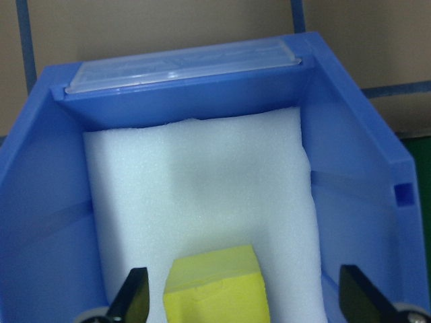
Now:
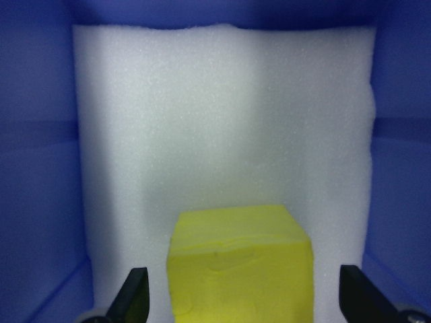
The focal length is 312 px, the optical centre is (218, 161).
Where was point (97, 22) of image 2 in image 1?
[100, 128]
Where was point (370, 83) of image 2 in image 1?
[302, 146]
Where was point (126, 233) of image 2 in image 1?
hidden
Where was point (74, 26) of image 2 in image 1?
[84, 133]
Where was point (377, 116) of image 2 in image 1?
[311, 169]
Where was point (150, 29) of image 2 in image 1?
[138, 128]
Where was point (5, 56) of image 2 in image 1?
[43, 171]
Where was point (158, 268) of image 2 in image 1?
[162, 305]
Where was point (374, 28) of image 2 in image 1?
[298, 108]
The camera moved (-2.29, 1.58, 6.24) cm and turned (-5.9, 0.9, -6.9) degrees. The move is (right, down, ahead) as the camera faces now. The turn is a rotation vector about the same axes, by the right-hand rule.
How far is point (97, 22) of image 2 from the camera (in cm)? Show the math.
In image 1: (100, 128)
Lens distortion: small
Without the rotation = (100, 128) rotated by (5.9, -0.9, 6.9) degrees = (99, 80)
Disparity in y = 80 - 22 = 58 px
Pixels from centre = 80 - 161 = -81 px
Depth = (focal length * move down - pixels from centre * move ahead) / disparity = (312 * 1.58 - (-81) * 6.24) / 58 = (492.96 - (-505.44)) / 58 = 998.4 / 58 = 17.2 cm
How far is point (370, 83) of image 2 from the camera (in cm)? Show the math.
In image 1: (302, 146)
Lens distortion: small
Without the rotation = (302, 146) rotated by (5.9, -0.9, 6.9) degrees = (301, 124)
Disparity in x = 301 - 370 = -69 px
Pixels from centre = 301 - 218 = 83 px
Depth = (focal length * move right - pixels from centre * move ahead) / disparity = (312 * (-2.29) - 83 * 6.24) / (-69) = (-714.48 - 517.92) / (-69) = -1232.4 / (-69) = 17.9 cm
